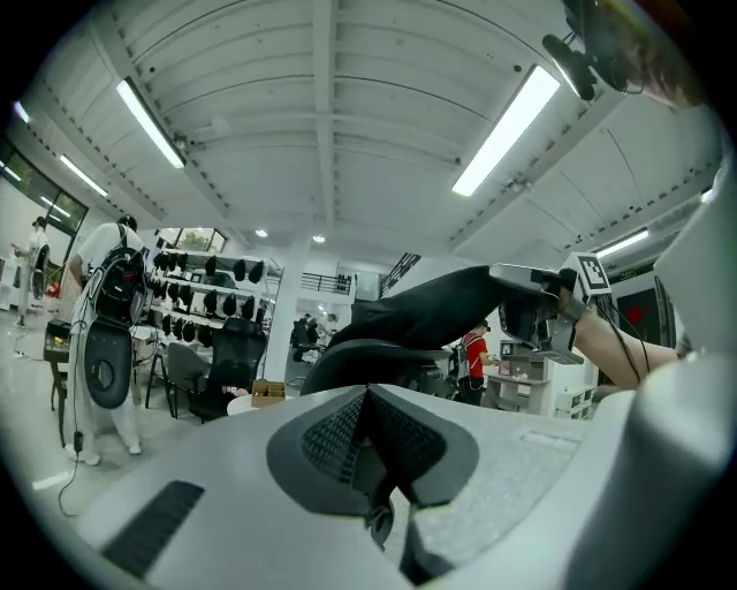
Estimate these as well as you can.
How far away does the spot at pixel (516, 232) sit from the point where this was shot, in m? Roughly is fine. 2.14 m
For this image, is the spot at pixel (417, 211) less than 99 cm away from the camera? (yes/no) No
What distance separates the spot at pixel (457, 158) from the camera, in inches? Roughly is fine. 53 in
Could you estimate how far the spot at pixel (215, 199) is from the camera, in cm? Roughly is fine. 203 cm
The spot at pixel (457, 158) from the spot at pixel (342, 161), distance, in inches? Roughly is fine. 47 in
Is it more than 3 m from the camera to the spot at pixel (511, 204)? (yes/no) No
